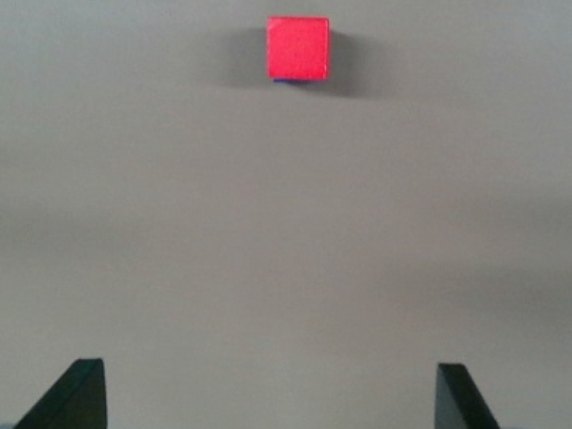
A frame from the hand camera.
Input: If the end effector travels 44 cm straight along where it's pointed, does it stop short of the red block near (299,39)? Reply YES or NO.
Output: NO
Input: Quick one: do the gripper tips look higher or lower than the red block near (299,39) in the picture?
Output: lower
